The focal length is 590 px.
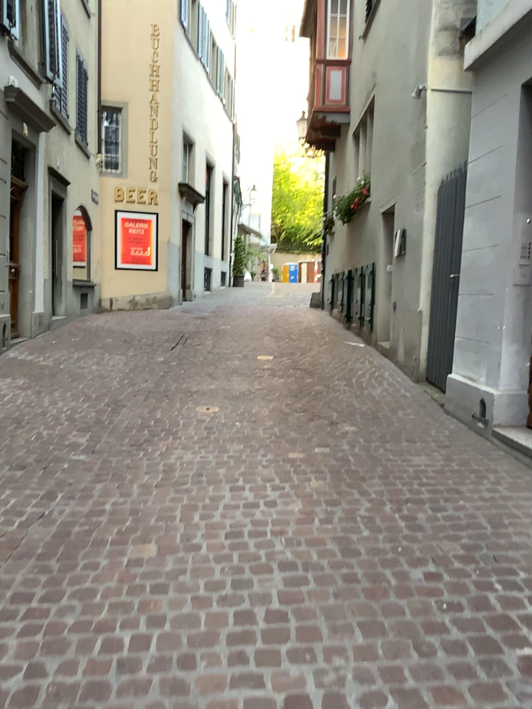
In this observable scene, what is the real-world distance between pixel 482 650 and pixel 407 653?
0.25m

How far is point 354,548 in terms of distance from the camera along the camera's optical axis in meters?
2.59

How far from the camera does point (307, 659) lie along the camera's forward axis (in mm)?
1878

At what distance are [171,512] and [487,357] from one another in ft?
8.60

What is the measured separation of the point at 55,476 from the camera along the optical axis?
3457 millimetres

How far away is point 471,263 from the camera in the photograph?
15.2 ft

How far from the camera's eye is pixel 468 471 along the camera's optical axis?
11.6 ft

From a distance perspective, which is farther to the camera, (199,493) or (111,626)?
(199,493)

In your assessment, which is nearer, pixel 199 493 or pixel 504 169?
pixel 199 493

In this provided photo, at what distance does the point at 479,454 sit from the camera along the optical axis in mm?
3852

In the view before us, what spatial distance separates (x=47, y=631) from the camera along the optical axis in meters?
2.05

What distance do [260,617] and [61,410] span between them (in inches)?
126

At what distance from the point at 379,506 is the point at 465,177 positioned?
116 inches

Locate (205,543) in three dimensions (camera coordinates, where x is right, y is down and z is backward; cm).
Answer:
(-27, 89, -266)

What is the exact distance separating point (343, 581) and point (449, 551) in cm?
55

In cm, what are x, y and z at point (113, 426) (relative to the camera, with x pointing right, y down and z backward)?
(-114, 60, -444)

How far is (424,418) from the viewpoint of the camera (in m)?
4.76

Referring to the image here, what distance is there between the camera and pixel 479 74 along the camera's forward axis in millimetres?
4488

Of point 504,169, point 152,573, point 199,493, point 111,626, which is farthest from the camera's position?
point 504,169

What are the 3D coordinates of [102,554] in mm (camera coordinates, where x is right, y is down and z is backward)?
(-711, 907, -2570)

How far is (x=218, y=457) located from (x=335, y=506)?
1.04m

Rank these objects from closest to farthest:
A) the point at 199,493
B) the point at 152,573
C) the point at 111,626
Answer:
the point at 111,626 → the point at 152,573 → the point at 199,493
